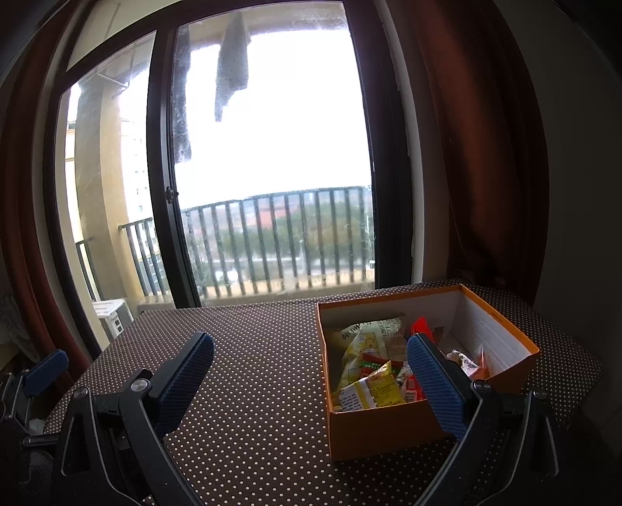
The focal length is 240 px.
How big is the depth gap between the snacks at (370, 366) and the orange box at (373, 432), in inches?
3.9 in

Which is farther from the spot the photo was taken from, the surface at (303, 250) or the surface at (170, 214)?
The surface at (303, 250)

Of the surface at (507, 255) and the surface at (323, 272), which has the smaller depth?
The surface at (507, 255)

